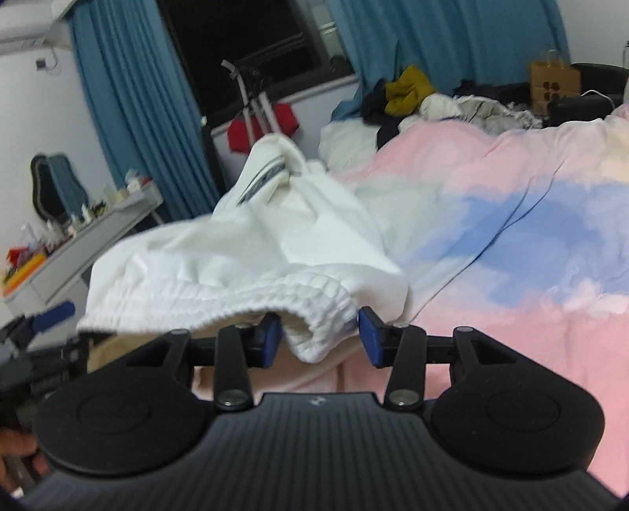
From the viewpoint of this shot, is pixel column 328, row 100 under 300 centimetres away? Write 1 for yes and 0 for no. 1
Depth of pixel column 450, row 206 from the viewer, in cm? 36.0 centimetres.
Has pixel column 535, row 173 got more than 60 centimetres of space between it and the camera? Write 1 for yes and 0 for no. 0
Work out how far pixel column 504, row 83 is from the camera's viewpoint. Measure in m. 1.168 metres.
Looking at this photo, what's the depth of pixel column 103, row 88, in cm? 135.8 centimetres.
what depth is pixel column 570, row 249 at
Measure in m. 0.237 metres.
